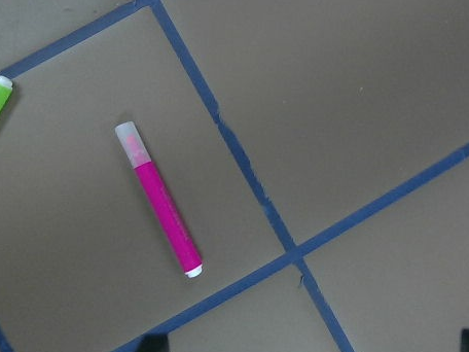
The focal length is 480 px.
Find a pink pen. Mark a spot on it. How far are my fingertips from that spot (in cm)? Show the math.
Where the fingertips would meet: at (311, 342), depth ≈ 16.0 cm
Pink pen: at (161, 201), depth ≈ 37.7 cm
Ahead = object depth - fingertip depth = 37.7 - 16.0 = 21.7 cm
Right of the fingertips ≈ -10.2 cm
Down from the fingertips ≈ -3.3 cm
Distance = √(ahead² + right² + down²) = √(21.7² + (-10.2)² + (-3.3)²) = 24.2 cm
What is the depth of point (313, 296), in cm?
39.1
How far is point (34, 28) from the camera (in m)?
0.384
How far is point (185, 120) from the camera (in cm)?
38.8
